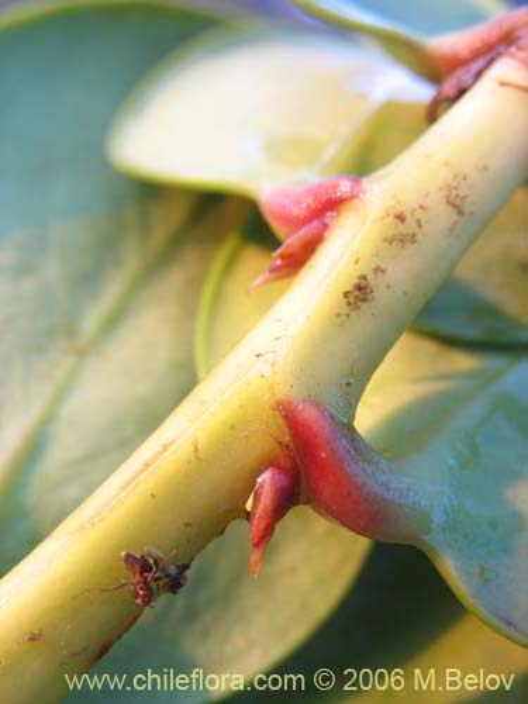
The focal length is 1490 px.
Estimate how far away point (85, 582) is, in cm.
4.1
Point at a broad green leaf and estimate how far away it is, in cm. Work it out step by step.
Pixel: (261, 109)
Edges: (109, 137), (421, 83)
Apparent size = √((421 − 109)² + (137 − 83)²) = 317 px
Physical size ≈ 1.3 cm
Depth = focal length × physical size ÷ apparent size = 1490 × 1.3 ÷ 317 = 6.1 cm
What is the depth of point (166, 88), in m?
0.062
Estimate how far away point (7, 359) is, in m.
0.052
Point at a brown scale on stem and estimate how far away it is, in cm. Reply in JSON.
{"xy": [152, 576], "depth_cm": 4.1}
